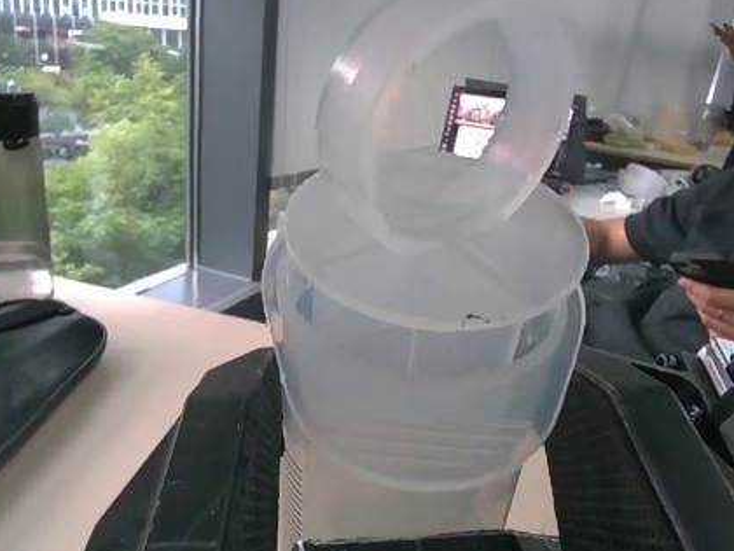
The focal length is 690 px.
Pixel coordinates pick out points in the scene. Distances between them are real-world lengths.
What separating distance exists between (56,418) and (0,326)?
100 millimetres

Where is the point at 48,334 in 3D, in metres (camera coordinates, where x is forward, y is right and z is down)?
(0.499, -0.231, 0.044)

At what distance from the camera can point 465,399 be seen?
82 millimetres

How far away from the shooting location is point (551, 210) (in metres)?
0.09

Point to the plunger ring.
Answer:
(444, 105)

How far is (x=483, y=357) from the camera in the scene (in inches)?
3.14

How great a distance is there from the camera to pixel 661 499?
0.06 meters

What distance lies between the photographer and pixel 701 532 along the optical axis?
60mm

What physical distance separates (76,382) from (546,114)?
1.470 ft

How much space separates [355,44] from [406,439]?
0.05 metres

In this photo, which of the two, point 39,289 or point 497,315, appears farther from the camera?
point 39,289

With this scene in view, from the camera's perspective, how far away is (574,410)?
0.09 metres

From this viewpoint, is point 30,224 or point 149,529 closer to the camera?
point 149,529

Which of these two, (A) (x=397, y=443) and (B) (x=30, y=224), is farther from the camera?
(B) (x=30, y=224)

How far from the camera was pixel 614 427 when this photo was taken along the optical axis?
0.243 feet

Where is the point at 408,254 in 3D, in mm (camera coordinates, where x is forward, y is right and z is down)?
(85, 5, -2)

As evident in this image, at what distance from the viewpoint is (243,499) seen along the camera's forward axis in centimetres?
6.7
